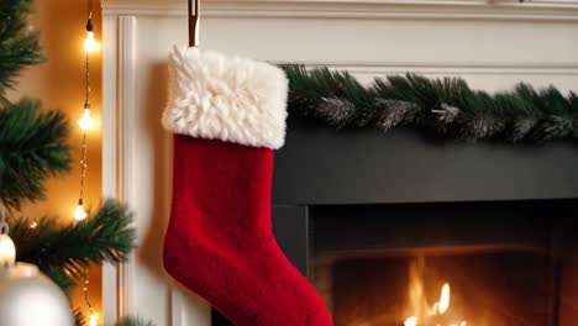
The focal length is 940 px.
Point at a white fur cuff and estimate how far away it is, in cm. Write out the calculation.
Position in the image: (226, 98)
Endpoints: (171, 82), (285, 116)
Apparent size = √((285 - 171)² + (116 - 82)²) = 119 px
Real size ≈ 19.5 cm
Distance from the camera = focal length · real size / apparent size = 940 · 19.5 / 119 = 154.0 cm
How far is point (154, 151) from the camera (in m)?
1.588
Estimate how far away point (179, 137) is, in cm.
155.0
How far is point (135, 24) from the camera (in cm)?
155.5
